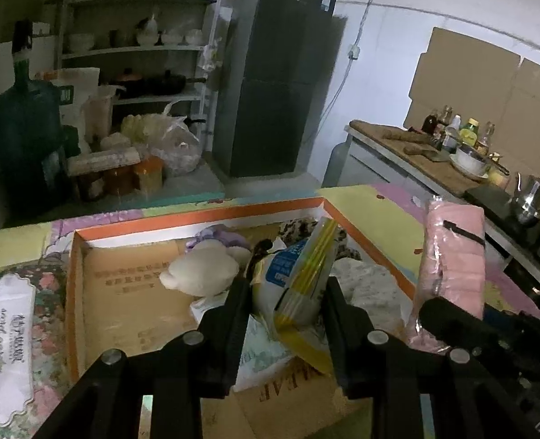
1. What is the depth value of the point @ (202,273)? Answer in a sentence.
Its depth is about 204 millimeters.
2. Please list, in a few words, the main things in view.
Open box, soft-looking items, black gripper, shelves, counter, bottles
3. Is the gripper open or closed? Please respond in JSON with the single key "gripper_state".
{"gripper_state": "closed"}
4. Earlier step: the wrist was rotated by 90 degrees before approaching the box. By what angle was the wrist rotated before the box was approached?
The wrist was rotated by 90 degrees.
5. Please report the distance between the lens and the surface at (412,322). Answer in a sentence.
The camera is 127 millimeters from the surface at (412,322).
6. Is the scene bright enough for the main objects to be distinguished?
Yes, the scene is lit well enough for the main objects to be distinguished clearly.
